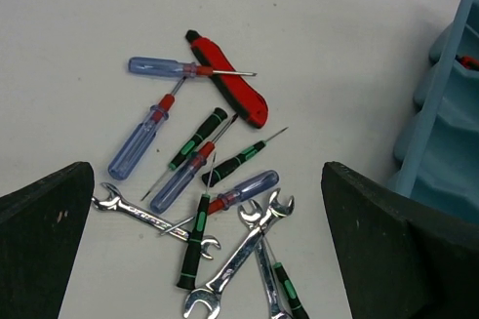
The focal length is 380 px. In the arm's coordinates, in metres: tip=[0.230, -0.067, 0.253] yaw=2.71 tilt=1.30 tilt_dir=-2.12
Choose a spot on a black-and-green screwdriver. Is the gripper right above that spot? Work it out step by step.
Black-and-green screwdriver: pixel (230, 165)
Going straight down, the gripper lands at: (120, 239)
Gap right in the image ≈ 0.118 m
Gap up in the image ≈ 0.086 m
Image right, in the arm's axes = (cos(yaw), sin(yaw)) = (cos(2.71), sin(2.71)) = (-0.908, 0.418)
Image up, in the arm's axes = (-sin(yaw), cos(yaw)) = (-0.418, -0.908)
Move = gap right * image right + gap up * image up = 0.118 * (-0.908, 0.418) + 0.086 * (-0.418, -0.908) = (-0.143, -0.029) m
Goal = tip + move = (0.230, -0.067) + (-0.143, -0.029) = (0.087, -0.096) m
Distance to move = sqrt((-0.143)^2 + (-0.029)^2) = 0.146 m
Lined up (within 0.02 m)? 0.146 >= 0.02, so no
